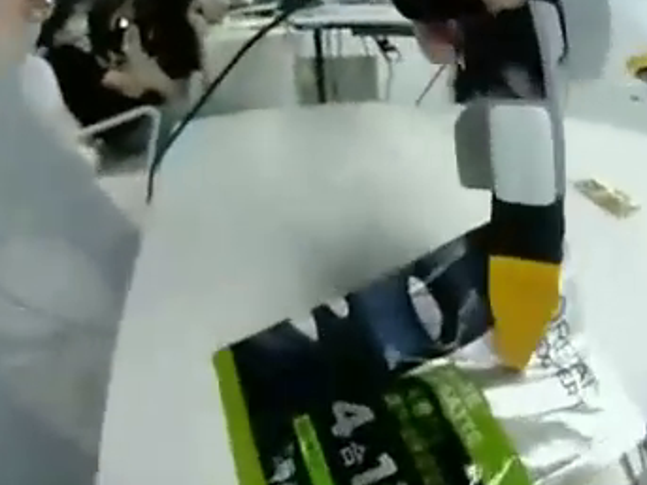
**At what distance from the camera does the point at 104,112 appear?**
122.2 cm

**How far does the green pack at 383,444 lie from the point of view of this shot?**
12.1 cm

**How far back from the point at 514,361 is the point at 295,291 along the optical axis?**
6.9 cm

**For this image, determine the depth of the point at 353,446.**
12.1 cm

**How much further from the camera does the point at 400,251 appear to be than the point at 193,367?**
7.3 cm

